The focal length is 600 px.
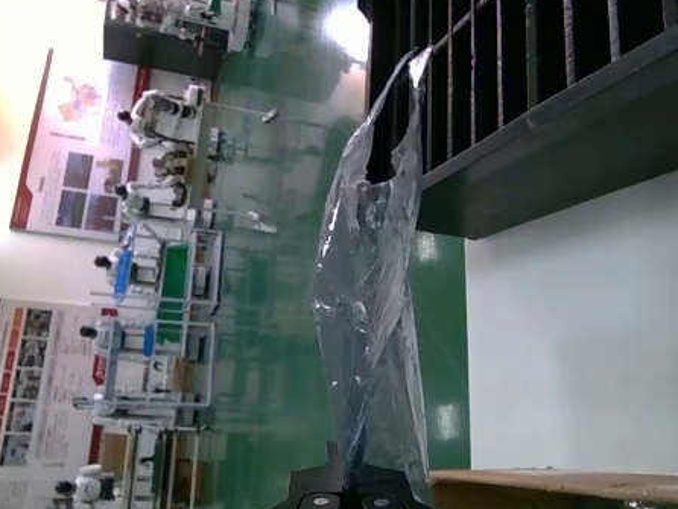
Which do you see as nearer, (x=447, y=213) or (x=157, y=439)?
(x=447, y=213)

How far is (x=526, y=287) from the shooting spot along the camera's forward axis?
610mm

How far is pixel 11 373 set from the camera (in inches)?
273.19

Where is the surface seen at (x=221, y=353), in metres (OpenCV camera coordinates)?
(-1.247, 1.044, 6.305)

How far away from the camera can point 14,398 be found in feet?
22.60

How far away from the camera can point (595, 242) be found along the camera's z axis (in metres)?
0.53

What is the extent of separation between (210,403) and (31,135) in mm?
4373

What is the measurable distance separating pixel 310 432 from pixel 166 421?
3.44 metres

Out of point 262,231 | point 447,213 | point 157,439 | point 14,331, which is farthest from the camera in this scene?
point 14,331

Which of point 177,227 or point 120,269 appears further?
point 177,227

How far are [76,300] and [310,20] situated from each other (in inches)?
186.94

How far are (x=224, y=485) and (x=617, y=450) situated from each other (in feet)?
17.93

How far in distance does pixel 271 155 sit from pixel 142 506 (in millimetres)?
3961

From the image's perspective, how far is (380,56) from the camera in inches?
27.53

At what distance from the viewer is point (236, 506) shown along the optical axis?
16.095 ft

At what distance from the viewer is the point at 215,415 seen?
6.26m

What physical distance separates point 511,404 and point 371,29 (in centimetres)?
45.7

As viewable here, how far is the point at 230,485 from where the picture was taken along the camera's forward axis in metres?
5.18

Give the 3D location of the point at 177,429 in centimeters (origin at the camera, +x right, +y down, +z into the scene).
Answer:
(-170.9, 184.4, 627.2)

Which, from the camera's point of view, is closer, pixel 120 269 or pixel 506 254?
pixel 506 254

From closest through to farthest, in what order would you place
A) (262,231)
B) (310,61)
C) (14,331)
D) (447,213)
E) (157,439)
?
(447,213)
(310,61)
(262,231)
(157,439)
(14,331)

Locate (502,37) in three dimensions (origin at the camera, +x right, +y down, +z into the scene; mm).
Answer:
(134, -178, 488)

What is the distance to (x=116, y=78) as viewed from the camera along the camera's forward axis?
829.2 centimetres
